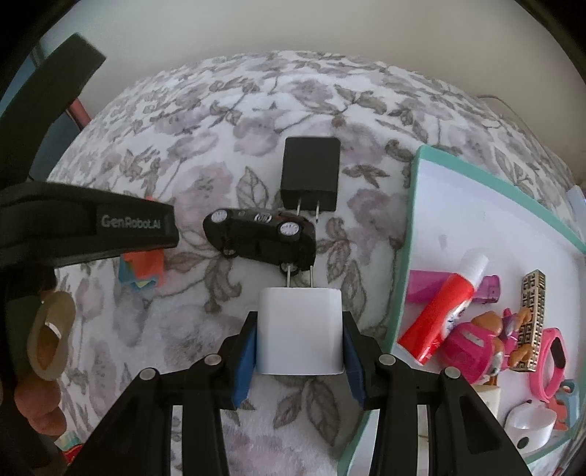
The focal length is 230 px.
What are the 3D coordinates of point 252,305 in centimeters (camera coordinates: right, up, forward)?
(-2.9, -3.0, 14.1)

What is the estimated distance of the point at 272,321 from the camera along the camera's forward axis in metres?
0.104

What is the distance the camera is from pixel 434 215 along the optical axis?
148 millimetres

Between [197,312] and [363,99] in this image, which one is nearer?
[197,312]

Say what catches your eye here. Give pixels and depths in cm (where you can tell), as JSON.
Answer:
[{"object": "red-and-white tube", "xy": [445, 311], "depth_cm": 9.8}, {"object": "white charger", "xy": [300, 331], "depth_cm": 10.1}, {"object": "patterned gold bar", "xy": [531, 322]}, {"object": "black toy car", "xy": [262, 238], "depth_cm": 12.7}, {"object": "black charger", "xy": [311, 179], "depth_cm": 14.1}, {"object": "teal-rimmed white tray", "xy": [410, 237], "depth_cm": 11.8}]

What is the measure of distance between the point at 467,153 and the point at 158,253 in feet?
0.999

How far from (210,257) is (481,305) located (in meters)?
0.202

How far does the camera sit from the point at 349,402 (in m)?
0.113

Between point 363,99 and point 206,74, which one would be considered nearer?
point 363,99

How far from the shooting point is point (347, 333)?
0.322 feet

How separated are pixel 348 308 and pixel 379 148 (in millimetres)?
145

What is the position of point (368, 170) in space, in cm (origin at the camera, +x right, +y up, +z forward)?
(6.0, 7.4, 17.2)

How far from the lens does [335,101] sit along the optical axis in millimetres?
213

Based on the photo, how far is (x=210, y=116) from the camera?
226mm

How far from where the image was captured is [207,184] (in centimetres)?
18.2

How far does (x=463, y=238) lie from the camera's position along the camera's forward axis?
0.456 ft

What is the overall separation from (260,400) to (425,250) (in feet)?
0.482

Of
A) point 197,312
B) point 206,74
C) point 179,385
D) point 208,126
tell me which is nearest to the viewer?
point 179,385
